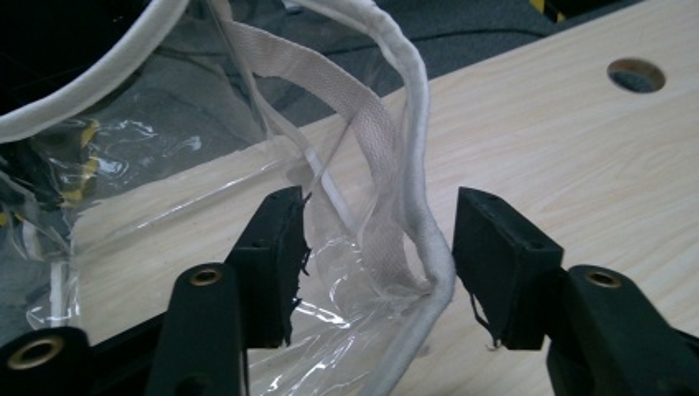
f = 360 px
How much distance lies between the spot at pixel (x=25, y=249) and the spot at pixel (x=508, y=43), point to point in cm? 145.3 centimetres.
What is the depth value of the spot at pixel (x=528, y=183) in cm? 30.2 centimetres.
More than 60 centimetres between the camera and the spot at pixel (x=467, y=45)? Yes.
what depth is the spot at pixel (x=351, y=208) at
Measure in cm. 30.7 centimetres.
